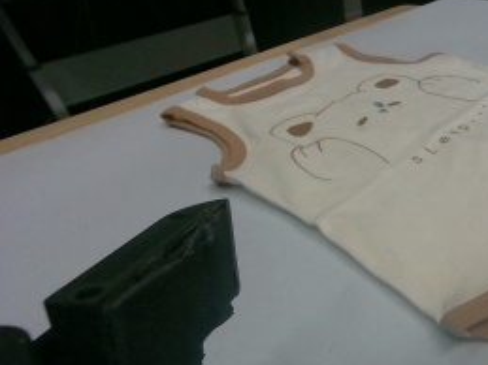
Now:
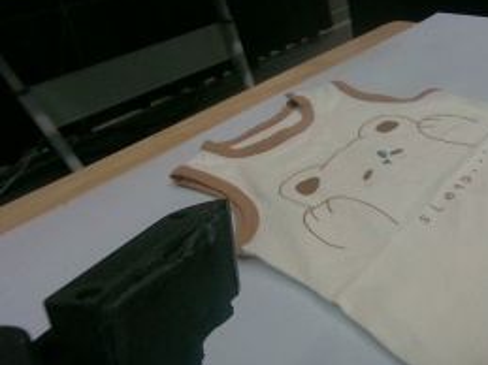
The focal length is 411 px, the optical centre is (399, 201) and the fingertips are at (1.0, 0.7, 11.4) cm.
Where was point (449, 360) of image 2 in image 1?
[430, 279]
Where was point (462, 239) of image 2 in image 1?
[454, 177]
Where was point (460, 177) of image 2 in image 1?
[457, 126]
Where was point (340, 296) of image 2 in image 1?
[320, 219]
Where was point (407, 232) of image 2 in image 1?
[398, 169]
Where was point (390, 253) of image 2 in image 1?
[378, 185]
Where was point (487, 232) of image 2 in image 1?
[480, 171]
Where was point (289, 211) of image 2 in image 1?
[278, 148]
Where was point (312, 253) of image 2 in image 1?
[297, 183]
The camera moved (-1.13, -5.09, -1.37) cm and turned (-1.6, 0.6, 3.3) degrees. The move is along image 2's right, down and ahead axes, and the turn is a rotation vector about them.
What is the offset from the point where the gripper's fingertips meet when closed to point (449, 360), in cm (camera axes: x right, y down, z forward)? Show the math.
Same point in image 1: (430, 279)
Lens distortion: small
With the camera's turn undone = (430, 279) rotated by (1.6, -0.6, -3.3) degrees = (430, 265)
Shift in y = 265 - 360 = -95 px
Pixels from centre = 265 - 201 = 64 px
Depth = (focal length · move down - pixels from centre · move ahead) / shift = (411 · (-5.09) - 64 · (-1.37)) / (-95) = (-2091.99 - (-87.68)) / (-95) = -2004.31 / (-95) = 21.1 cm
Right of the camera = (x - centre x) · depth / focal length = (449 - 399) · 21.1 / 411 = 2.6 cm
Down from the camera = (y - centre y) · depth / focal length = (360 - 201) · 21.1 / 411 = 8.2 cm
From the fingertips = (right, down, depth) - fingertips = (2.6, 8.2, 21.1) - (1.0, 0.7, 11.4) = (1.6, 7.5, 9.7) cm
Between the fingers? no
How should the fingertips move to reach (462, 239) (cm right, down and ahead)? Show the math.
Same point in image 1: (454, 177)
Lens distortion: small
With the camera's turn undone = (454, 177) rotated by (1.6, -0.6, -3.3) degrees = (448, 162)
Shift in y = 162 - 239 = -77 px
Pixels from centre = 162 - 201 = -39 px
Depth = (focal length · move down - pixels from centre · move ahead) / shift = (411 · (-5.09) - (-39) · (-1.37)) / (-77) = (-2091.99 - 53.43) / (-77) = -2145.42 / (-77) = 27.9 cm
Right of the camera = (x - centre x) · depth / focal length = (462 - 399) · 27.9 / 411 = 4.3 cm
Down from the camera = (y - centre y) · depth / focal length = (239 - 201) · 27.9 / 411 = 2.6 cm
From the fingertips = (right, down, depth) - fingertips = (4.3, 2.6, 27.9) - (1.0, 0.7, 11.4) = (3.3, 1.9, 16.5) cm
Between the fingers? no
